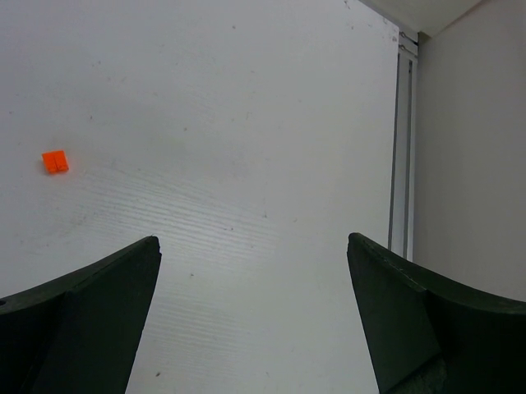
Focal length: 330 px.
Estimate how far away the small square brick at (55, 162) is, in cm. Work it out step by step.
Physical size ≈ 1.9 cm
Opposite edges: (53, 151), (57, 173)
Size in the image = sqrt((57 - 53)^2 + (173 - 151)^2) = 22 px
Depth = focal length * physical size / size in the image = 330 * 1.9 / 22 = 28.5 cm
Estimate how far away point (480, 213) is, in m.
0.415
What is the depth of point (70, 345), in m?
0.081
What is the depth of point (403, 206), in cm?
46.7
